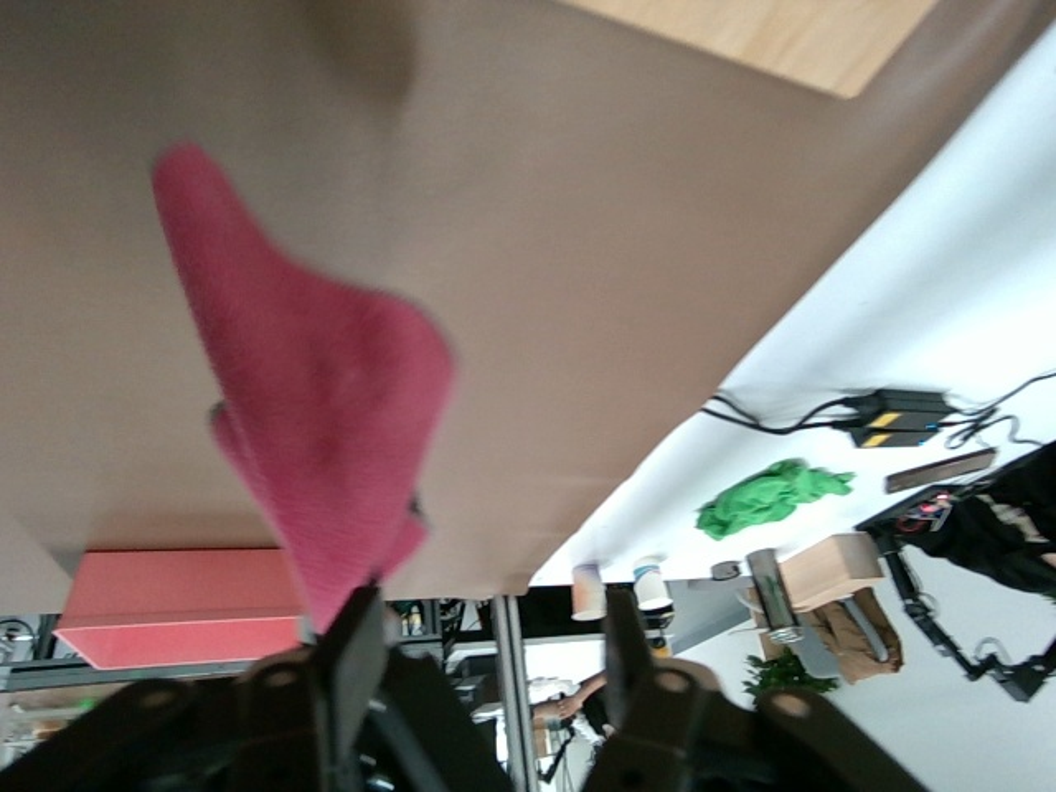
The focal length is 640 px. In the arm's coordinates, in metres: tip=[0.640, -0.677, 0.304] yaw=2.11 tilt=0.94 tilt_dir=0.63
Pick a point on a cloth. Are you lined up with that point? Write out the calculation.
Cloth: at (322, 396)
Where the gripper would land if it went straight down: (430, 26)
Error right in the picture ≈ -0.058 m
Error up in the picture ≈ -0.041 m
Picture right, in the arm's axes = (cos(yaw), sin(yaw)) = (cos(2.11), sin(2.11)) = (-0.513, 0.858)
Picture up, in the arm's axes = (-sin(yaw), cos(yaw)) = (-0.858, -0.513)
Move = error right * picture right + error up * picture up = -0.058 * (-0.513, 0.858) + (-0.041) * (-0.858, -0.513) = (0.065, -0.029) m
New position = tip + move = (0.640, -0.677) + (0.065, -0.029) = (0.705, -0.706) m
Distance to move = sqrt(0.065^2 + (-0.029)^2) = 0.071 m
Lined up (within 0.02 m)? 0.071 >= 0.02, so no
